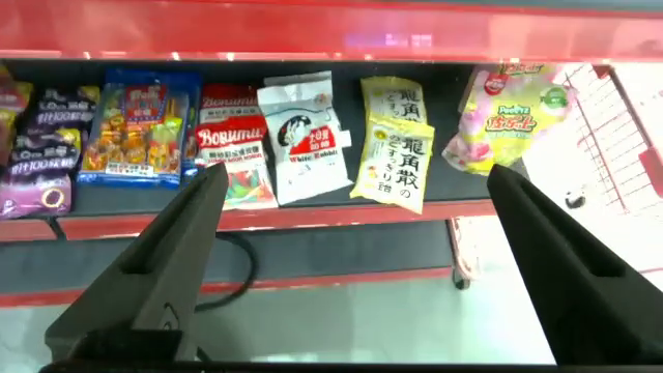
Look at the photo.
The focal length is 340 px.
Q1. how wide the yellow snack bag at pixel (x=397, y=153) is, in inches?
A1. 4.8in

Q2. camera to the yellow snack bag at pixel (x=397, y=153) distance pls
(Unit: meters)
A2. 0.641m

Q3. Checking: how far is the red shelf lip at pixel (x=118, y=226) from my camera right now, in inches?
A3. 22.2in

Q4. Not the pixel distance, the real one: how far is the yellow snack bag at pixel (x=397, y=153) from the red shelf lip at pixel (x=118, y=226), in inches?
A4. 19.8in

